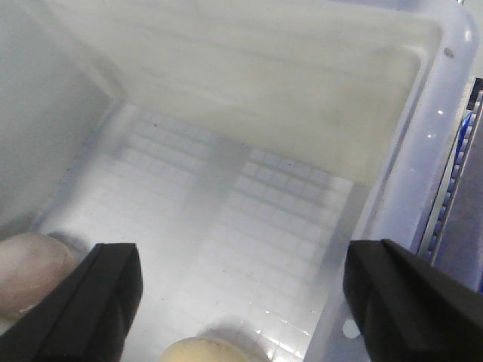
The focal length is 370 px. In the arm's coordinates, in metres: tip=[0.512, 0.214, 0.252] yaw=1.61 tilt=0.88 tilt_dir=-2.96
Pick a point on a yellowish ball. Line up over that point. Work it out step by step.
Yellowish ball: pixel (207, 351)
Where the gripper would land: (281, 332)
Gap right in the picture ≈ -0.050 m
Gap up in the picture ≈ -0.016 m
Picture right, in the arm's axes = (cos(yaw), sin(yaw)) = (cos(1.61), sin(1.61)) = (-0.039, 0.999)
Picture up, in the arm's axes = (-sin(yaw), cos(yaw)) = (-0.999, -0.039)
Move = gap right × picture right + gap up × picture up = -0.050 × (-0.039, 0.999) + (-0.016) × (-0.999, -0.039) = (0.018, -0.049) m
Goal = tip + move = (0.512, 0.214) + (0.018, -0.049) = (0.530, 0.165) m
Length of the move = √(0.018² + (-0.049)²) = 0.052 m
Lined up before moving (within 0.02 m)? 0.052 ≥ 0.02, so no
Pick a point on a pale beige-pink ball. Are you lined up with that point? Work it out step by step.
Pale beige-pink ball: pixel (26, 275)
Where the gripper would land: (281, 332)
Gap right in the picture ≈ -0.215 m
Gap up in the picture ≈ 0.043 m
Picture right, in the arm's axes = (cos(yaw), sin(yaw)) = (cos(1.61), sin(1.61)) = (-0.039, 0.999)
Picture up, in the arm's axes = (-sin(yaw), cos(yaw)) = (-0.999, -0.039)
Move = gap right × picture right + gap up × picture up = -0.215 × (-0.039, 0.999) + 0.043 × (-0.999, -0.039) = (-0.035, -0.216) m
Goal = tip + move = (0.512, 0.214) + (-0.035, -0.216) = (0.477, -0.002) m
Length of the move = √((-0.035)² + (-0.216)²) = 0.219 m
Lined up (within 0.02 m)? 0.219 ≥ 0.02, so no
